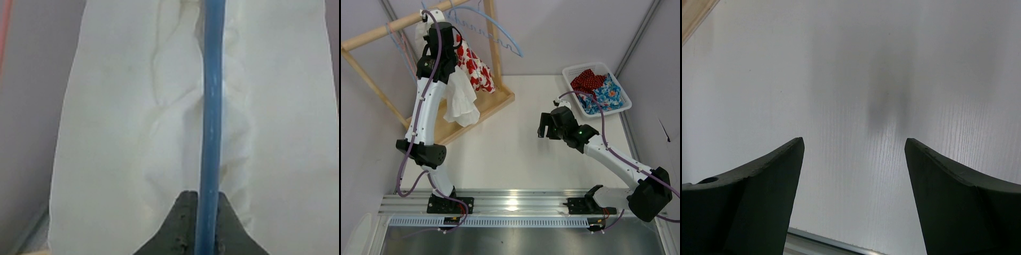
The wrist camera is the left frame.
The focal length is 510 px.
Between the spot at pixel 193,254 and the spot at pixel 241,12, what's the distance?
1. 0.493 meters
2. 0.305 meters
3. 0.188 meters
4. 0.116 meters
4

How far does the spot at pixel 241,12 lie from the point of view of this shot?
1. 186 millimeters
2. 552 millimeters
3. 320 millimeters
1

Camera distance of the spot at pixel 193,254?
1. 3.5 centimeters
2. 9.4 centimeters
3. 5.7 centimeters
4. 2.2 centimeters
2

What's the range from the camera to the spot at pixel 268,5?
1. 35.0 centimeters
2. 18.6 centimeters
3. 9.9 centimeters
2

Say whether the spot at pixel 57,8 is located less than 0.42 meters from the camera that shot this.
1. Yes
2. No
2

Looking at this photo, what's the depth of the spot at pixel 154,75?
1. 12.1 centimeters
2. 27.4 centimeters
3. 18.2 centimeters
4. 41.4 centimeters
3

